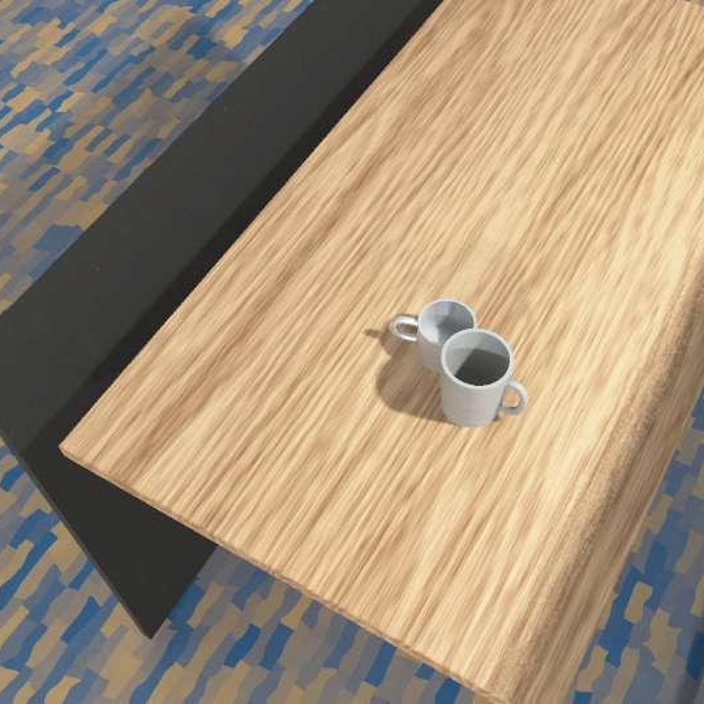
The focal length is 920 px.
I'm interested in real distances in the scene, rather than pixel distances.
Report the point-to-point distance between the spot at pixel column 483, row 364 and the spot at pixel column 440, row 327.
4in
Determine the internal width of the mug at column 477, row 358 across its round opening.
3in
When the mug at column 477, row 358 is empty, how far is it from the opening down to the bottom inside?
4in
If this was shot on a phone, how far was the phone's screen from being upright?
57°
